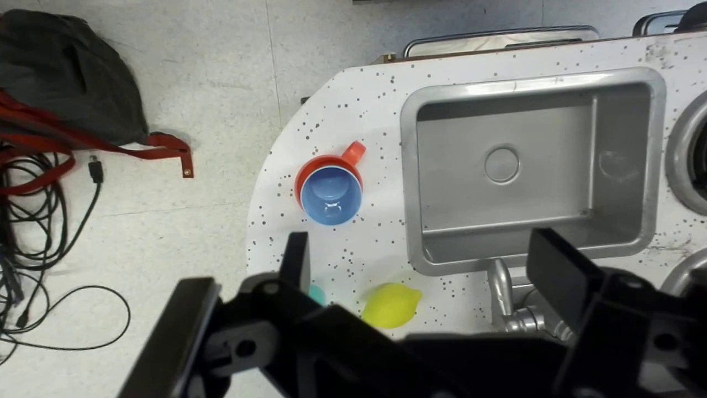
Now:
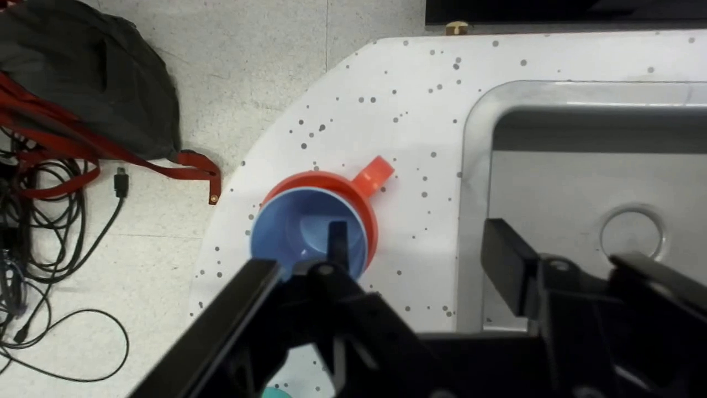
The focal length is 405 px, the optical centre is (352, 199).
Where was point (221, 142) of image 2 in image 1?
[185, 122]
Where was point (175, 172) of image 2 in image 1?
[148, 154]
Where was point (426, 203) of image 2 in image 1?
[383, 162]
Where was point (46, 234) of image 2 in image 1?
[28, 226]
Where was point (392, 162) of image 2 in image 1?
[362, 141]
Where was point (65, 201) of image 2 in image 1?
[42, 194]
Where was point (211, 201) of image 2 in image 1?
[185, 175]
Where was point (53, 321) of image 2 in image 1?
[52, 303]
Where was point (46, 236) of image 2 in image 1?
[28, 228]
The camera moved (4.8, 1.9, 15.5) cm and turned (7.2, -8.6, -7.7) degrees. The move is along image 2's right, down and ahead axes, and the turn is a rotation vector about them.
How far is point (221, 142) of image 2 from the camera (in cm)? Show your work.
Match in image 1: (185, 122)
Lens distortion: small
Without the rotation = (185, 122) rotated by (-7.2, 8.6, 7.7) degrees = (262, 160)
Shift in x = 262 - 221 = 41 px
Pixels from centre = 262 - 352 = -90 px
Depth = (focal length × move right - pixels from centre × move ahead) / shift = (405 × 4.8 - (-90) × 15.5) / 41 = (1944 - (-1395)) / 41 = 3339 / 41 = 81.4 cm
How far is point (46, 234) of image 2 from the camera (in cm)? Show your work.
Match in image 1: (28, 226)
Lens distortion: small
Without the rotation = (28, 226) rotated by (-7.2, 8.6, 7.7) degrees = (111, 236)
Shift in x = 111 - 46 = 65 px
Pixels from centre = 111 - 352 = -241 px
Depth = (focal length × move right - pixels from centre × move ahead) / shift = (405 × 4.8 - (-241) × 15.5) / 65 = (1944 - (-3735.5)) / 65 = 5679.5 / 65 = 87.4 cm
